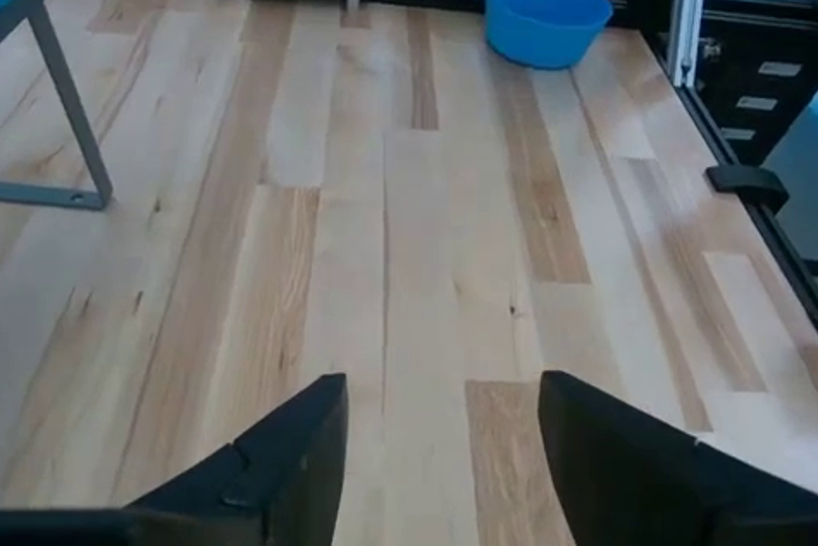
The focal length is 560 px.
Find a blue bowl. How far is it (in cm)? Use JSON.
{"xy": [534, 37], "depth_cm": 49.1}
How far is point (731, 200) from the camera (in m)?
0.423
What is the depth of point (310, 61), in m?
0.485
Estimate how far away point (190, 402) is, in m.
0.278
